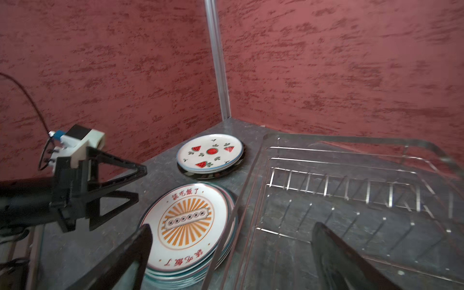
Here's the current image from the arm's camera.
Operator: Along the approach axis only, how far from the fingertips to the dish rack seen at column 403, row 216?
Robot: The dish rack is 146 millimetres ahead.
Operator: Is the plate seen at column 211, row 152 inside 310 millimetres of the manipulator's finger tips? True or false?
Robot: false
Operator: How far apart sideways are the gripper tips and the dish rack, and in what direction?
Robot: Estimate: 327 millimetres to the right.
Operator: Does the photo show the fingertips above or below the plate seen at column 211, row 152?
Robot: In the photo, the fingertips are below the plate seen at column 211, row 152.
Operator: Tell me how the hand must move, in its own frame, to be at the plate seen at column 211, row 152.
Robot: You'd move 51 millimetres to the left, 180 millimetres down and 393 millimetres forward.
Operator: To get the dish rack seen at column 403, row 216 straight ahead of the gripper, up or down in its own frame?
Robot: Move the gripper down.
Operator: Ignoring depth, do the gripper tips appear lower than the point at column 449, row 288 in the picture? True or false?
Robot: False.
